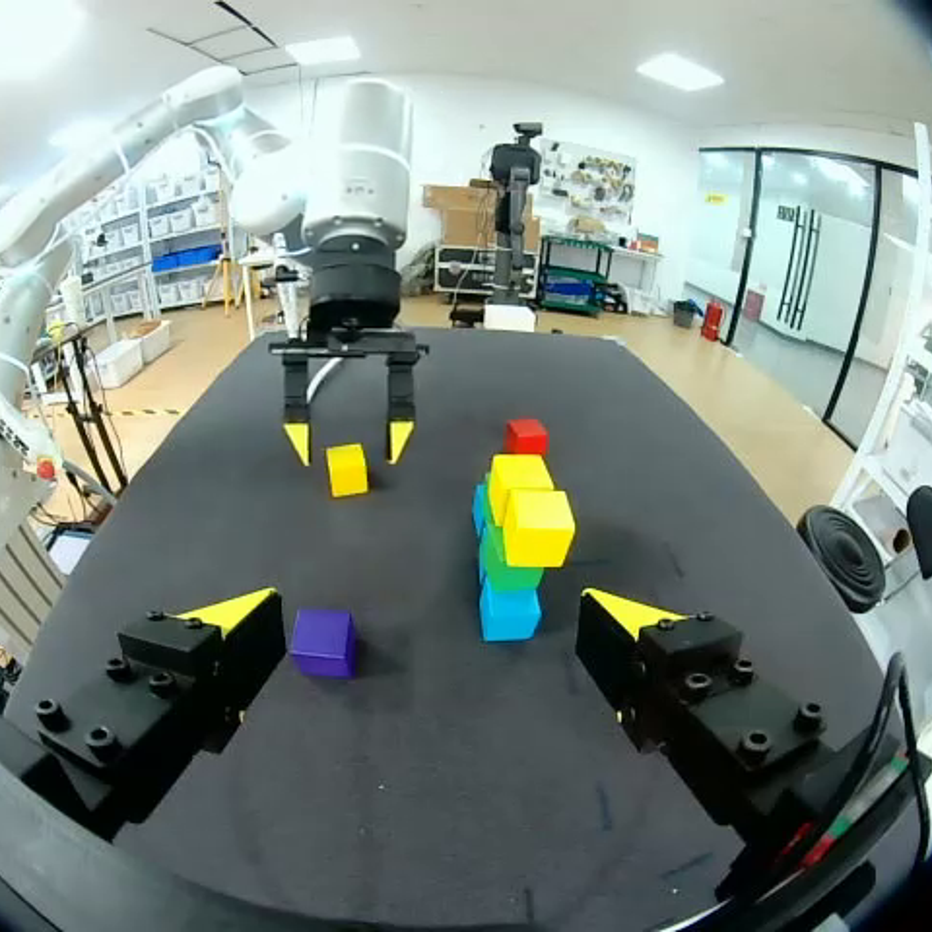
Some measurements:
With only rightward moves allowed in the camera's view, which of the yellow cube at (538, 532) or the purple cube at (323, 641) should be moved to close the gap between them?
the purple cube
If the image were mistakenly rotated a full 360 degrees, which side of centre would the purple cube at (323, 641) land on, right or left?
left
If this were one lens of a stereo pair, which would show the smaller disparity between left and right images: the red cube at (525, 435) or the yellow cube at (538, 532)?
the red cube
